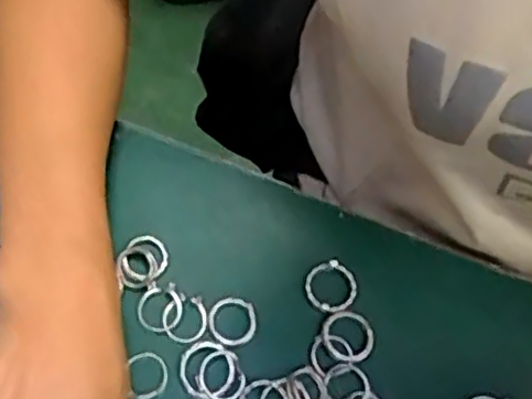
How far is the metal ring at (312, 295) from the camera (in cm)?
34.2
